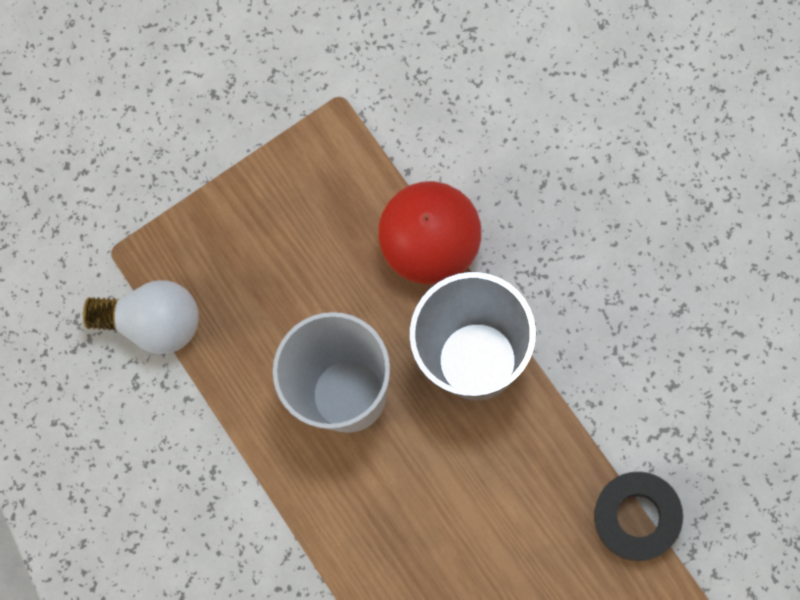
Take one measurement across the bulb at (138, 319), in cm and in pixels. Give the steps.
Real size ≈ 4.8 cm
Edges: (131, 340), (153, 281)
Size in pixels = √((153 - 131)² + (340 - 281)²) = 63 px
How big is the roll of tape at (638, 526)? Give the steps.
Real size ≈ 6.5 cm
Edges: (638, 471), (638, 560)
Size in pixels = 560 - 471 = 89 px
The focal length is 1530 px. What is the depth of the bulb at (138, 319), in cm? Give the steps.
Depth = focal length × real size / size in pixels = 1530 × 4.8 / 63 = 116.6 cm
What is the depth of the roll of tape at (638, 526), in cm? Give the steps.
Depth = focal length × real size / size in pixels = 1530 × 6.5 / 89 = 111.7 cm
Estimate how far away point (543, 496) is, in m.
1.163
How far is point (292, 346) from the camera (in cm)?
111.2
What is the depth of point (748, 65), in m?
1.230
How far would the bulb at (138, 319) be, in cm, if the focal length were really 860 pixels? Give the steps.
Depth = focal length × real size / size in pixels = 860 × 4.8 / 63 = 65.5 cm
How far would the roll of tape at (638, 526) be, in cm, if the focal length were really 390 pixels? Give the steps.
Depth = focal length × real size / size in pixels = 390 × 6.5 / 89 = 28.5 cm
